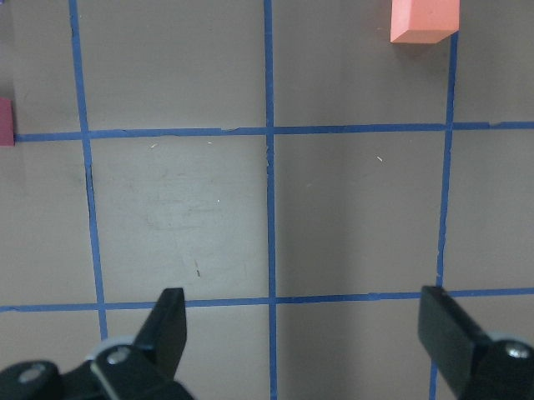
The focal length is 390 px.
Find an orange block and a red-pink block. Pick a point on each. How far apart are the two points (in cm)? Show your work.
Orange block: pixel (420, 21), depth: about 44.1 cm
Red-pink block: pixel (6, 112), depth: about 49.2 cm
Gap across the image: about 51.3 cm
Depth gap = 49.2 - 44.1 = 5.1 cm
Straight-line distance = sqrt(gap across the image^2 + depth gap^2) = sqrt(51.3^2 + 5.1^2) = 51.6 cm
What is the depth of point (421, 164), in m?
0.53
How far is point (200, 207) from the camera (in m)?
0.53
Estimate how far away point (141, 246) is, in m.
0.54
